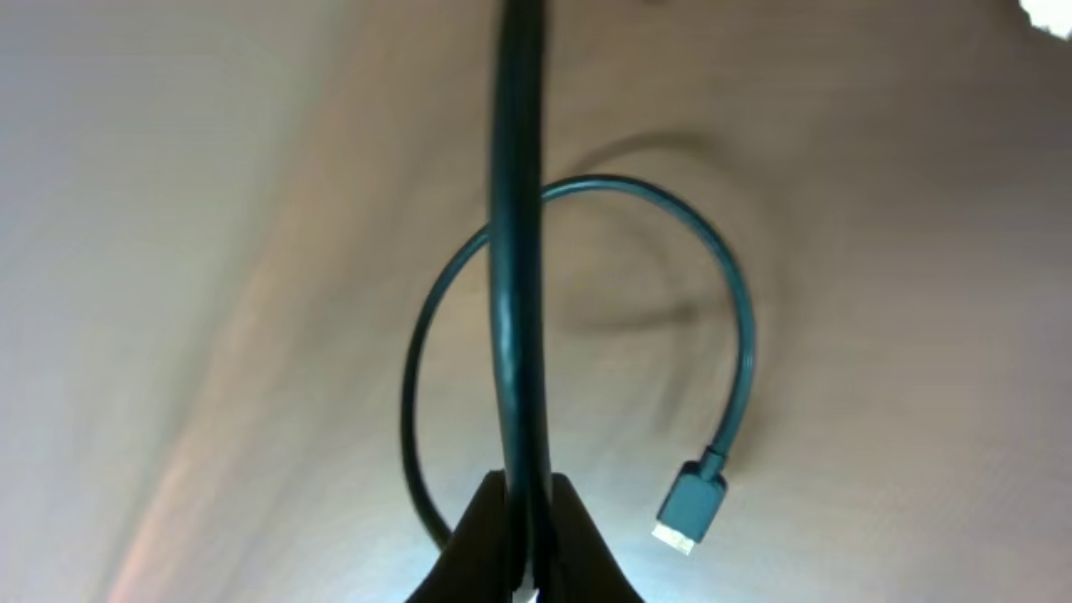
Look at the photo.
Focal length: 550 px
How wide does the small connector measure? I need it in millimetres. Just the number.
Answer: 16
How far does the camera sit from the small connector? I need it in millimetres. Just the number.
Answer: 192
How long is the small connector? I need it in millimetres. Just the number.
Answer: 37
